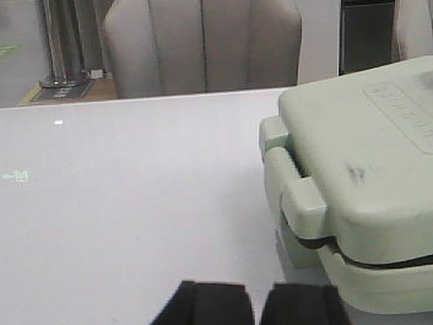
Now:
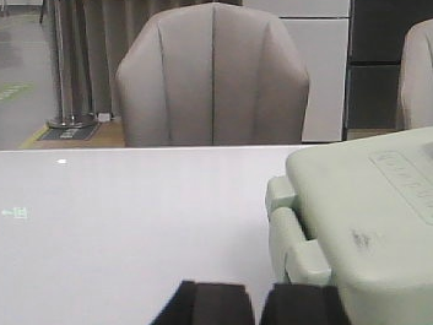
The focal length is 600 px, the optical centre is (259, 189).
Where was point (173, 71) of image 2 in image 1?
[162, 20]
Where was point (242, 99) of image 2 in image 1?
[234, 45]
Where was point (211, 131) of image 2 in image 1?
[204, 79]
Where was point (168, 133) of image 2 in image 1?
[160, 83]
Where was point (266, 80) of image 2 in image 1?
[258, 23]
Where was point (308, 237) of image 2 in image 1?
[303, 174]
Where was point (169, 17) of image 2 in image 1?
out of view
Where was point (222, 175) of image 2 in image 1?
[216, 122]
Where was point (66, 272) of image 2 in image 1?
[64, 226]
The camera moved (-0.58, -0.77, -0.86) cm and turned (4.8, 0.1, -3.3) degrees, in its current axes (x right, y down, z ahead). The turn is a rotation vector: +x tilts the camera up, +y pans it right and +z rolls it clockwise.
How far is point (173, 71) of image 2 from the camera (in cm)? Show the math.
Same point in image 1: (162, 20)
Lens distortion: small
Without the rotation = (162, 20) rotated by (-4.8, -0.1, 3.3) degrees = (171, 68)
Parallax in y = 68 - 71 = -3 px, too small to triangulate
Depth ≈ 159.7 cm
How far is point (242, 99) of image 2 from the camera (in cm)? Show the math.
Same point in image 1: (234, 45)
Lens distortion: small
Without the rotation = (234, 45) rotated by (-4.8, -0.1, 3.3) degrees = (240, 96)
Parallax in y = 96 - 99 = -3 px, too small to triangulate
Depth ≈ 161.9 cm
